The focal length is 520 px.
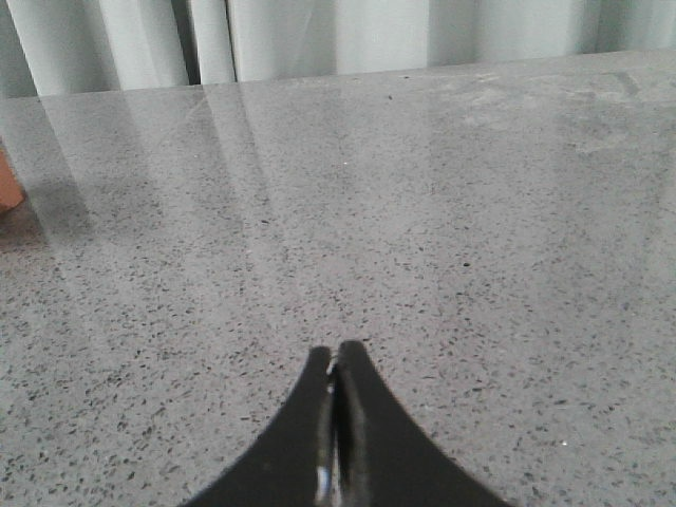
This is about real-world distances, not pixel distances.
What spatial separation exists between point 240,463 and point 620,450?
0.476 feet

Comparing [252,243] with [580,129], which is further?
[580,129]

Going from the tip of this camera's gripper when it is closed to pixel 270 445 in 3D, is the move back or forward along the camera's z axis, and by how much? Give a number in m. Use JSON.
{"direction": "back", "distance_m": 0.042}

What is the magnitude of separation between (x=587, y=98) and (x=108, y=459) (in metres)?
0.463

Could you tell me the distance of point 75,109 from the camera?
0.589 m

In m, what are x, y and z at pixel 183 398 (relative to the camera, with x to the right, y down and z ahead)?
(-0.058, 0.061, 0.201)

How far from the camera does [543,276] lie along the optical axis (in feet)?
0.811

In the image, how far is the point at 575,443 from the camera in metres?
0.170

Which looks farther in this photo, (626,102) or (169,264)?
(626,102)

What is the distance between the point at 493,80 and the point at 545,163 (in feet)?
0.725

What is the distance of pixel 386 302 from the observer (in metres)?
0.241

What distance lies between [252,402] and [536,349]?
0.368 ft

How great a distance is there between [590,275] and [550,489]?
119 millimetres

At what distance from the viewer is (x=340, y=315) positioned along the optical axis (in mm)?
235

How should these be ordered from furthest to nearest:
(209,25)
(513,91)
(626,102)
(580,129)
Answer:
(209,25) > (513,91) > (626,102) > (580,129)

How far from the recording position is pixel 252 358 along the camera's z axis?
0.216 metres

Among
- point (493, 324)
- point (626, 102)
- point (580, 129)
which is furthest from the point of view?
point (626, 102)

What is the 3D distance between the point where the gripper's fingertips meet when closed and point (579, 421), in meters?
0.103

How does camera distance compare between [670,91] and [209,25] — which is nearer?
[670,91]

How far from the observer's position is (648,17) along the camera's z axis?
1.940 ft

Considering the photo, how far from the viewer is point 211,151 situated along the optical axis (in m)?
0.438

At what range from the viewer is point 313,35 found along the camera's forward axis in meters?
0.617

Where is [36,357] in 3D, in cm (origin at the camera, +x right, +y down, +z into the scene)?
(-13.0, 5.1, 23.0)

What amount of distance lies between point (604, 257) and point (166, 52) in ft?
1.796

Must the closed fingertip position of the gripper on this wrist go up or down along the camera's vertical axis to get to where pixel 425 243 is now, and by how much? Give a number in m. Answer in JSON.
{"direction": "up", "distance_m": 0.031}

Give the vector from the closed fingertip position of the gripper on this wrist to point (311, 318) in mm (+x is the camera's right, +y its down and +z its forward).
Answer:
(-14, 3, 118)

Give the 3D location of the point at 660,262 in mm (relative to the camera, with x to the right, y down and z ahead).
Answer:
(154, 10, 248)
